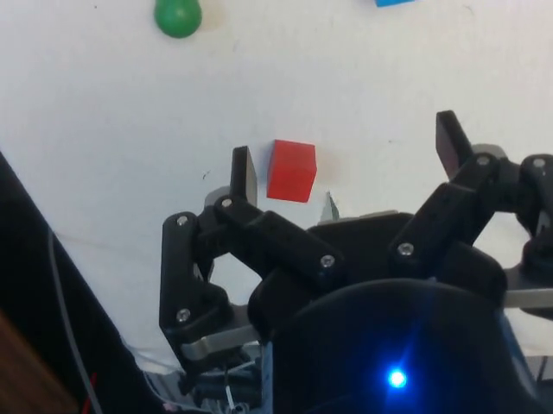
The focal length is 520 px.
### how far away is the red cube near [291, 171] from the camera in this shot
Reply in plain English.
The distance between the camera and the red cube near [291, 171] comes out to 0.576m.

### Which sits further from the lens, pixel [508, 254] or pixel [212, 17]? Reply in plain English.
Seen from the camera, of pixel [212, 17] and pixel [508, 254] the further one is pixel [508, 254].

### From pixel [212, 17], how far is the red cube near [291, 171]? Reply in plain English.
Measured point to point, pixel [212, 17] and the red cube near [291, 171] are 0.175m apart.

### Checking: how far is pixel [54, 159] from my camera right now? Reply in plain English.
As far as I can tell, pixel [54, 159] is 0.635m from the camera.

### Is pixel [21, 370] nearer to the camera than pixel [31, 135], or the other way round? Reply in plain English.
In this photo, of pixel [31, 135] and pixel [21, 370], the one closer to the camera is pixel [31, 135].

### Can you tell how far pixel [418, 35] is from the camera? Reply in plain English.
Pixel [418, 35] appears at a camera distance of 0.527m.

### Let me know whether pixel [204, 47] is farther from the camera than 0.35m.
Yes.

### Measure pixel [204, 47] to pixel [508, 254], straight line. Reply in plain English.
The straight-line distance between pixel [204, 47] and pixel [508, 254] is 0.500m.

